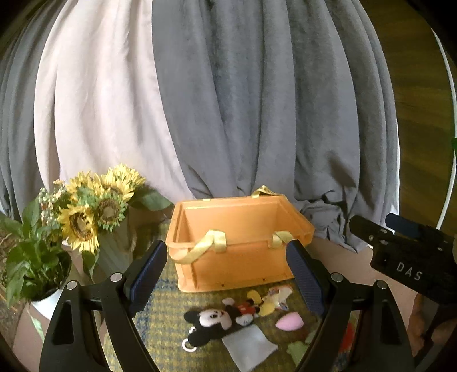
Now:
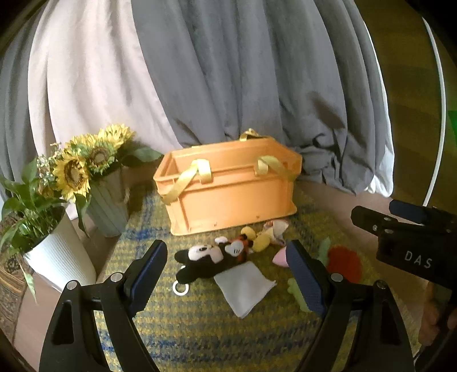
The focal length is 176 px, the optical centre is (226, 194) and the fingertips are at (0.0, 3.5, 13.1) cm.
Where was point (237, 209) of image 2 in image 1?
[245, 272]
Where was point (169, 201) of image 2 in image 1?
[180, 263]
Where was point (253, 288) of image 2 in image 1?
[257, 349]
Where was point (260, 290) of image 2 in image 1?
[263, 352]
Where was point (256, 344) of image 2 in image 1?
out of view
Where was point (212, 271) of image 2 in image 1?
[220, 334]
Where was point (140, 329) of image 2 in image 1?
out of view
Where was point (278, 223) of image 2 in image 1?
[284, 290]
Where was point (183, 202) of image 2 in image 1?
[194, 265]
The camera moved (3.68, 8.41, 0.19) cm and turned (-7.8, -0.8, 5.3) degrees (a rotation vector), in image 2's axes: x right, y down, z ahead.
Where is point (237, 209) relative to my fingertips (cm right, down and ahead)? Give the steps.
In image 1: (245, 272)
Lens distortion: too large to triangulate
Estimated depth ~ 36.9 cm
Right of the camera ~ 2.2 cm
Down from the camera ~ 3.0 cm
Offset = (right, down, depth) - fingertips = (2.2, 3.0, 36.9) - (0.0, 3.5, 13.1) = (2.2, -0.5, 23.8) cm
Would the fingertips close on that exact spot? no
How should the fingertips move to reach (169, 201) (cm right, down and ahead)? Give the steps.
In image 1: (180, 263)
Lens distortion: too large to triangulate
Estimated depth ~ 32.8 cm
Right of the camera ~ -11.1 cm
Down from the camera ~ 1.3 cm
Offset = (right, down, depth) - fingertips = (-11.1, 1.3, 32.8) - (0.0, 3.5, 13.1) = (-11.1, -2.2, 19.7) cm
Would the fingertips close on that exact spot? no
